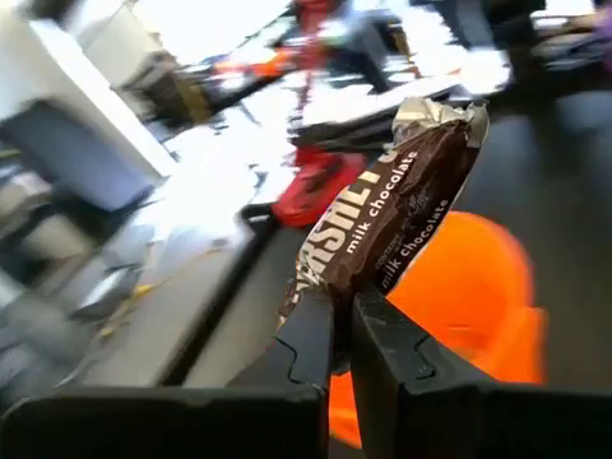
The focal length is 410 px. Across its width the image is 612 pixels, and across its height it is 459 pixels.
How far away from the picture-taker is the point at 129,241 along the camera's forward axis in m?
4.191

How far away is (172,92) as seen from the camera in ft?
7.544

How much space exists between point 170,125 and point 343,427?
102.00 inches

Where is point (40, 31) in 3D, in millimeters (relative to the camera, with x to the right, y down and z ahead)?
(-2671, -1992, 4014)

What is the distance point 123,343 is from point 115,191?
2393 millimetres

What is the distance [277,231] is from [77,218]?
14.099ft

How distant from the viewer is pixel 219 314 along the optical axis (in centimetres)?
56.7

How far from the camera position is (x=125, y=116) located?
4.272 metres

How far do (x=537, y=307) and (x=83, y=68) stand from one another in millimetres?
4763

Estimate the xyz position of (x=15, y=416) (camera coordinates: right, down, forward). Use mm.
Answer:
(-25, 16, 35)

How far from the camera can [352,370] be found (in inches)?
3.48

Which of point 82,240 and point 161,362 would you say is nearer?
point 161,362

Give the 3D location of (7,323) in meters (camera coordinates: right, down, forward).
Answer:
(-2.262, 0.709, 2.997)

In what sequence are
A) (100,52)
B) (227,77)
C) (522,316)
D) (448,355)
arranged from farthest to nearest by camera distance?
(100,52), (227,77), (522,316), (448,355)

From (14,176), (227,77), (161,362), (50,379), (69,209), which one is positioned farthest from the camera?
(69,209)

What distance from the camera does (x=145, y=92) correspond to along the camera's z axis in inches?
93.59

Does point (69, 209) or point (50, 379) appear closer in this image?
point (50, 379)

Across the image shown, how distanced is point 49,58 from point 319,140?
15.579 ft

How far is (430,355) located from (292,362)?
22 millimetres

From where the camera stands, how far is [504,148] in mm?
473

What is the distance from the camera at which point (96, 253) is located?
164.94 inches

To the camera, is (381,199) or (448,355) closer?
(448,355)

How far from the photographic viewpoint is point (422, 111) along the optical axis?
0.380 ft
